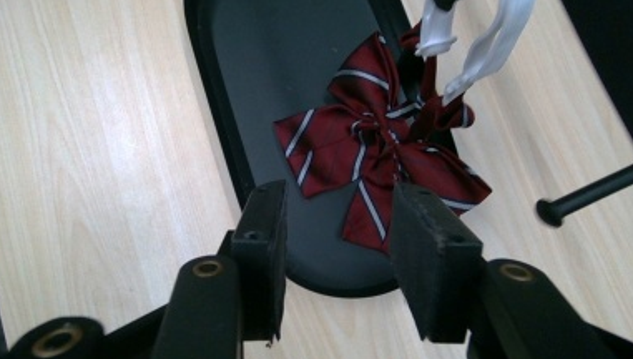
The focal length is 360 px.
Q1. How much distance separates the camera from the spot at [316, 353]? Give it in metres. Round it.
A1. 0.26 m

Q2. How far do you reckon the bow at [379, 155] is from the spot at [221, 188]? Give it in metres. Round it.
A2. 0.12 m

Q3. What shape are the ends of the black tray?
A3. The tray's ends are rounded.

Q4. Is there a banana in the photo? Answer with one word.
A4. No

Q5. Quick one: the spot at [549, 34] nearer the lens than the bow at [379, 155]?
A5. nope

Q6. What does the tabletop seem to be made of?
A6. It seems to be made of light wood or a wood-look laminate.

